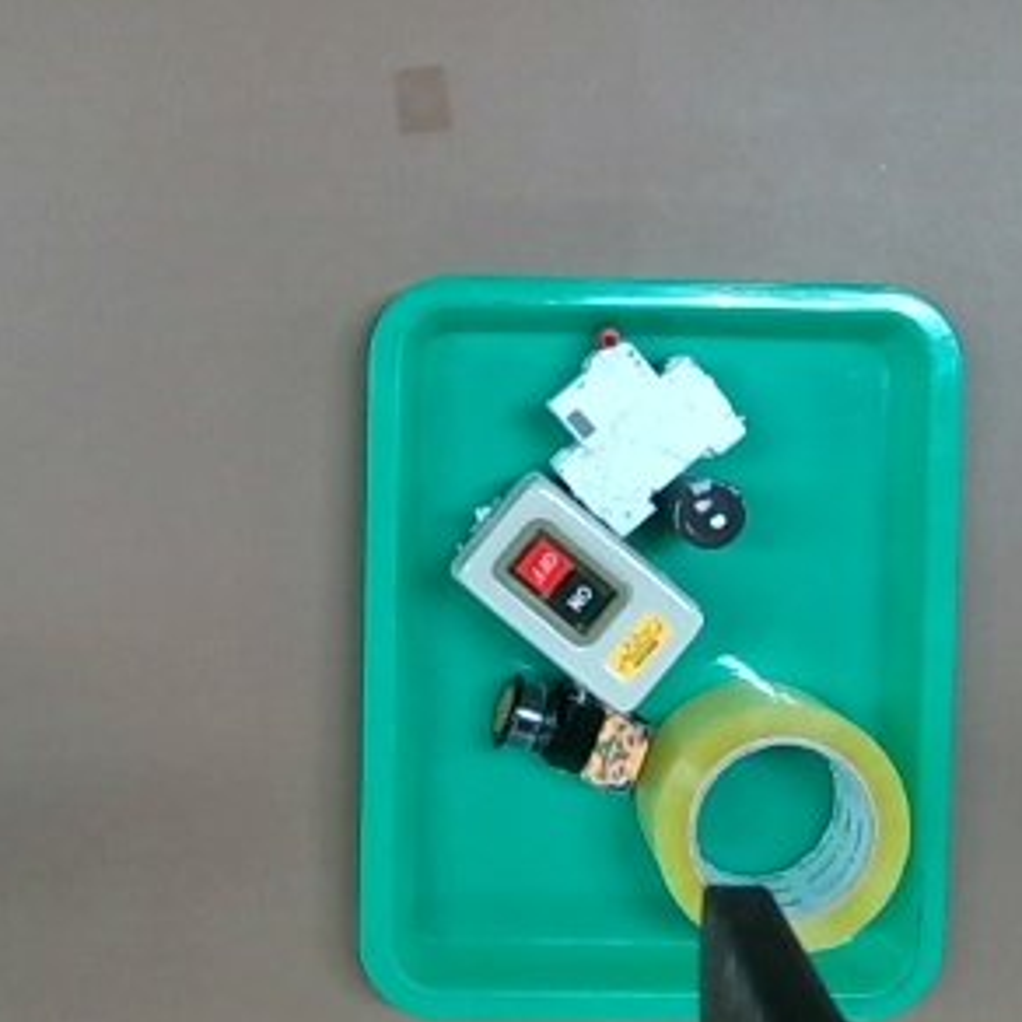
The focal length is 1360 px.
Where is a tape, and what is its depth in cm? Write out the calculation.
Position in the image: (845, 880)
Edges: (642, 777), (906, 847)
Size in the image = sqrt((906 - 642)^2 + (847 - 777)^2) = 273 px
Real size ≈ 11.7 cm
Distance = focal length * real size / size in the image = 1360 * 11.7 / 273 = 58.3 cm
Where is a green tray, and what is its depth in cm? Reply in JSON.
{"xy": [509, 887], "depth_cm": 62.9}
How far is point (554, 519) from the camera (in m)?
0.574
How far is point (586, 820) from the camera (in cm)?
62.9
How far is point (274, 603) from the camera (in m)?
0.628
